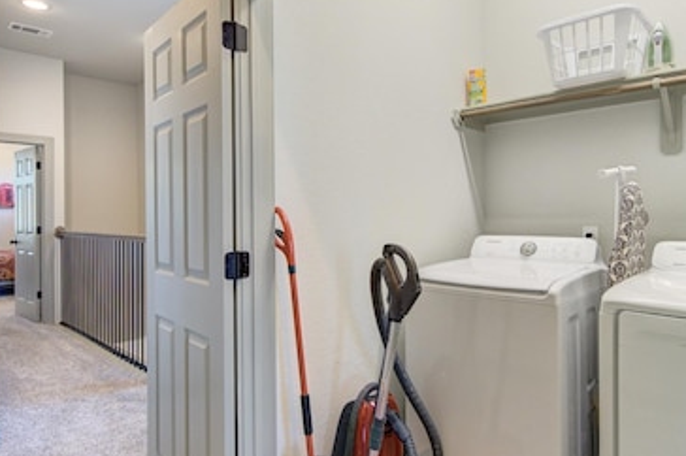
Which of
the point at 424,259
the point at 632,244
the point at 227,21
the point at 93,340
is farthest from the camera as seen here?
the point at 93,340

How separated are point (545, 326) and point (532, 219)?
1.12 meters

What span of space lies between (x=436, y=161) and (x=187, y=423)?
165cm

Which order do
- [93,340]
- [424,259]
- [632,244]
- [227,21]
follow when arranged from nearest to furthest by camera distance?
1. [227,21]
2. [632,244]
3. [424,259]
4. [93,340]

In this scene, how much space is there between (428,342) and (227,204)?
1044 millimetres

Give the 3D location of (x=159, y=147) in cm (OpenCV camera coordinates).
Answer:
(-73, -33, 193)

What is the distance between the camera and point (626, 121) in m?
2.26

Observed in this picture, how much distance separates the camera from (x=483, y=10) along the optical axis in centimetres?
281

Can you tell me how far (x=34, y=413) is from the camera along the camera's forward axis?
3103 mm

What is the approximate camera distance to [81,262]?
5121 mm

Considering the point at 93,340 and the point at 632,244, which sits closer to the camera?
the point at 632,244

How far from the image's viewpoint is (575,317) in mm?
1753

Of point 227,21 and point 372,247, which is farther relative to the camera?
point 372,247

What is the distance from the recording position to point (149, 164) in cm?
203

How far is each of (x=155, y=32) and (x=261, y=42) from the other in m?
0.64

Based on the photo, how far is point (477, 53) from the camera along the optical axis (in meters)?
2.77

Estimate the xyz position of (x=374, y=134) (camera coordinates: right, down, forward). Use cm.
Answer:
(15, -43, 212)

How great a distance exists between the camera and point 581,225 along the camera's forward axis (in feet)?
7.97

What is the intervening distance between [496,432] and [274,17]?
1.76 meters

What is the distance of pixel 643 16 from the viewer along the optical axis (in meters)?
2.02

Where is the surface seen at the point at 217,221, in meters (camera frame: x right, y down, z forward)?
(-0.40, -0.03, 1.55)

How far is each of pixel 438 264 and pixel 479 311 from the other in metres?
0.53
